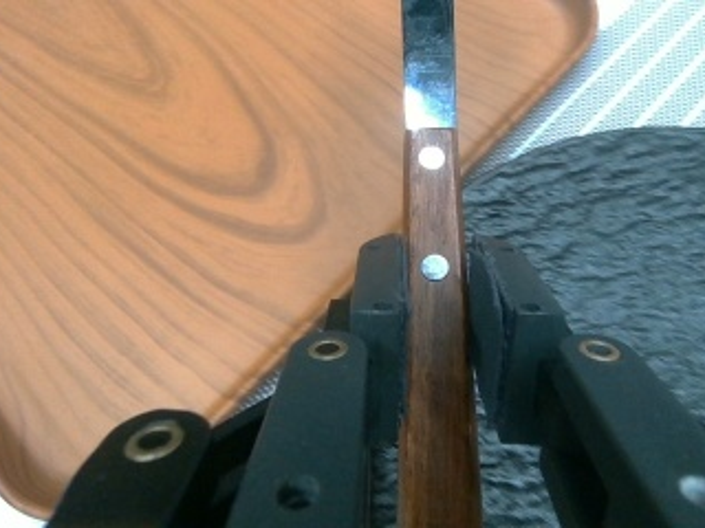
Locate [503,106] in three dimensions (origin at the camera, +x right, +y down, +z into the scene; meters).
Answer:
(0.057, -0.059, 0.176)

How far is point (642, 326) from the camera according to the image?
0.441 feet

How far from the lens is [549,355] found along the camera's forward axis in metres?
0.07

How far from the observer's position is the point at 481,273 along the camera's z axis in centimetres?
9.0

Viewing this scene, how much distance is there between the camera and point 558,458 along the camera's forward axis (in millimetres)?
69

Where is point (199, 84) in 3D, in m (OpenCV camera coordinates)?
(-0.061, -0.073, 0.200)

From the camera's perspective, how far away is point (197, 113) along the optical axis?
195mm

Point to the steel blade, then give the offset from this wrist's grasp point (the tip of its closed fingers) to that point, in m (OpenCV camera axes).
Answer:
(428, 67), offset (-0.001, -0.055, 0.001)

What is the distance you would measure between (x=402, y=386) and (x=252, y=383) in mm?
79

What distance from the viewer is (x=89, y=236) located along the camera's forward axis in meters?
0.18

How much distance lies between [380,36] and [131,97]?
10.4 cm

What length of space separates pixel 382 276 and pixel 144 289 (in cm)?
11.3

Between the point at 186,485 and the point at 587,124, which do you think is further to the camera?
the point at 587,124

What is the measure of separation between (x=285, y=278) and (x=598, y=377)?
117 millimetres

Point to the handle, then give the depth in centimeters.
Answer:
(432,331), 9.2 centimeters

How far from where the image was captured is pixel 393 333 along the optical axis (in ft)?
0.26

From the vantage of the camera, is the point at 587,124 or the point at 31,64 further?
the point at 31,64

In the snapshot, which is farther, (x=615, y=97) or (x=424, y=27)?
(x=615, y=97)

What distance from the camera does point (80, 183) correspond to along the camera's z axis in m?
0.19
